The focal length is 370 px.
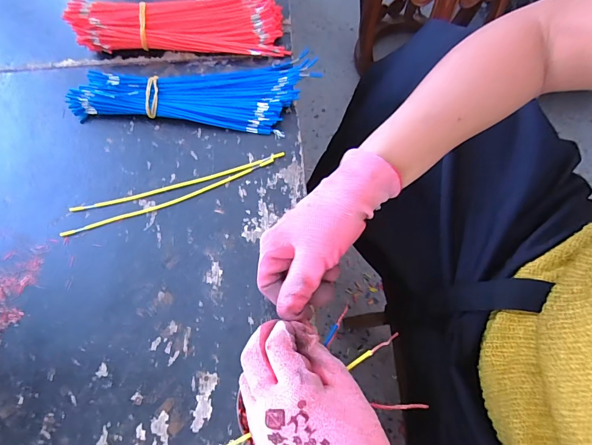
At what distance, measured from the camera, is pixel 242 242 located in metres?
0.365

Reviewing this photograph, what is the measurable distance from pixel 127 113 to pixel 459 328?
439mm

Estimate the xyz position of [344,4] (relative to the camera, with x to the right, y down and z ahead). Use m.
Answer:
(0.151, -0.694, 1.215)

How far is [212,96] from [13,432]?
0.370 m

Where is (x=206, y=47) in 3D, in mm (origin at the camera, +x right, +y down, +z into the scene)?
(-107, -207, 441)

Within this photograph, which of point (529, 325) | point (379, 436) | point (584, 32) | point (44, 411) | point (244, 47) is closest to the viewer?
point (379, 436)

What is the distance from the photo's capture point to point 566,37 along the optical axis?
0.290 meters

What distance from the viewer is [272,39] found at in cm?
44.9

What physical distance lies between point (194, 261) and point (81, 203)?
141mm

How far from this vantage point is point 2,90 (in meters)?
0.429

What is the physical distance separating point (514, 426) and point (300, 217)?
27.3cm

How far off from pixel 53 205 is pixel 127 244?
0.310 ft

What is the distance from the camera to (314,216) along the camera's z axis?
0.276 meters

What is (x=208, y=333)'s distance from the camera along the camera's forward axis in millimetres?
332

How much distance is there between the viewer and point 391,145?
28.9 centimetres

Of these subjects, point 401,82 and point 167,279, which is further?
point 401,82

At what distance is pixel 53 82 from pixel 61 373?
333 mm

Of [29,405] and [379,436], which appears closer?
[379,436]

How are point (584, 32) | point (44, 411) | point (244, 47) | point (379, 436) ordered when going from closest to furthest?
point (379, 436), point (584, 32), point (44, 411), point (244, 47)

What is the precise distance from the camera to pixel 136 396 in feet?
1.023

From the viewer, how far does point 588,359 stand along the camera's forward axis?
0.285 metres

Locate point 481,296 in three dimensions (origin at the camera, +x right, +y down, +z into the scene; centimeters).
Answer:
(19.5, 7.9, 40.5)

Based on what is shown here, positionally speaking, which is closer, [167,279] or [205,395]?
[205,395]
